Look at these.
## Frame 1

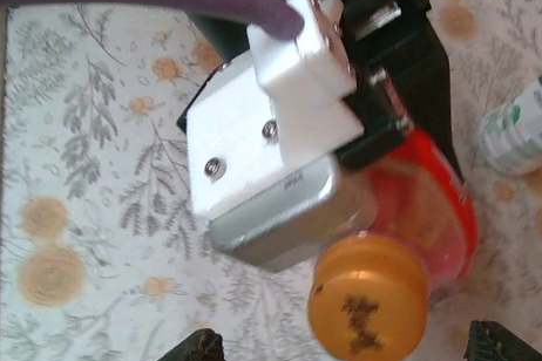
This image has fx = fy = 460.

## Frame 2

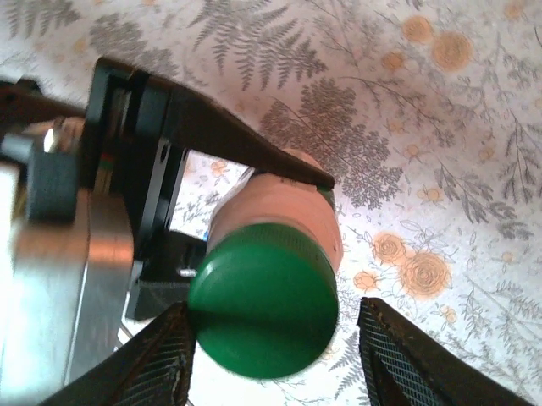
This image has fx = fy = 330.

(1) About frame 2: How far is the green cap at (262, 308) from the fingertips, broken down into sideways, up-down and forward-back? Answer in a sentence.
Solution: Seen from the gripper's frame, the fingertips reach the green cap at (262, 308) by moving 0.2 in left, 0.5 in up and 0.4 in back.
